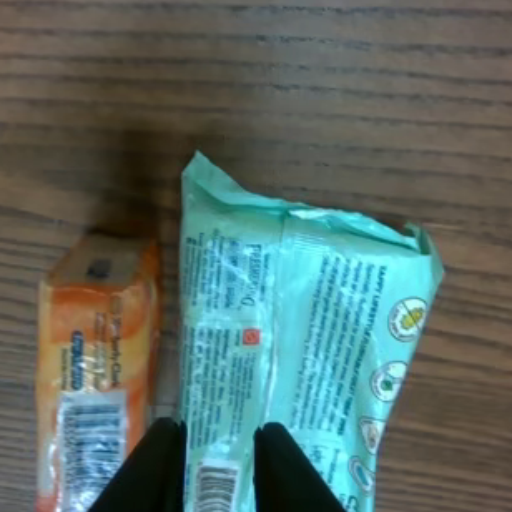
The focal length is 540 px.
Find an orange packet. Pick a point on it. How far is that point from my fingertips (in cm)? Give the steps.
Where the fingertips would meet: at (223, 448), depth ≈ 9.5 cm
Orange packet: at (98, 388), depth ≈ 12.7 cm
Ahead = object depth - fingertip depth = 12.7 - 9.5 = 3.2 cm
Right of the fingertips ≈ -2.9 cm
Down from the fingertips ≈ -0.2 cm
Straight-line distance = √(ahead² + right² + down²) = √(3.2² + (-2.9)² + (-0.2)²) = 4.3 cm
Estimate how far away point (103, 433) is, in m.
0.13
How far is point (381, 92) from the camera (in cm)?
16.5
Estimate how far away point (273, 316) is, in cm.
15.6
